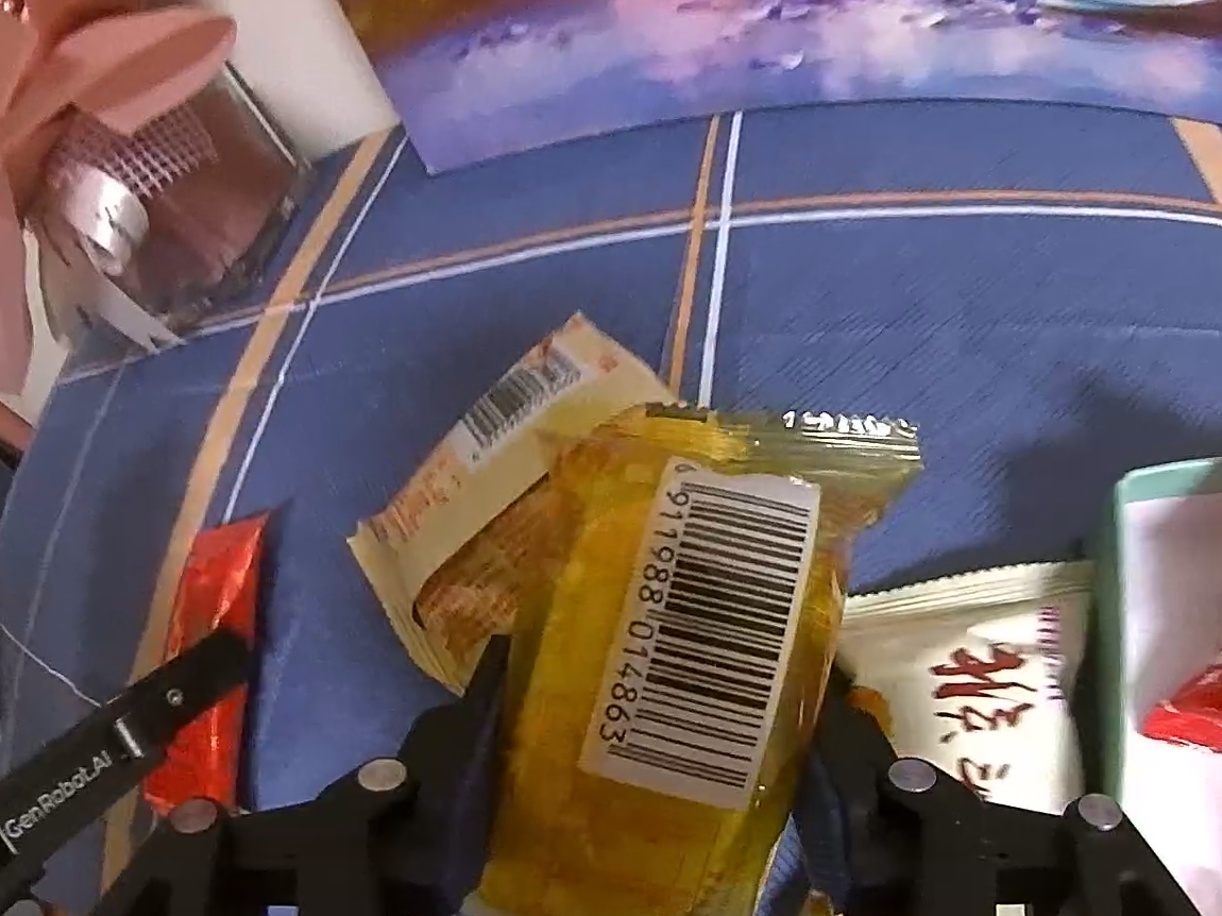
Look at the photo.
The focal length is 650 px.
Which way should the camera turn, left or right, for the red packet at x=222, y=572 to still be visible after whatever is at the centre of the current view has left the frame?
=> Left.
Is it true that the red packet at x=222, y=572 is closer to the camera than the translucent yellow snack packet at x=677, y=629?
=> No.
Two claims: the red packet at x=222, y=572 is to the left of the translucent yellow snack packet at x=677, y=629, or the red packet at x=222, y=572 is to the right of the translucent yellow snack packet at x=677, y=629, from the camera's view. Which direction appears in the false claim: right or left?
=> Right.
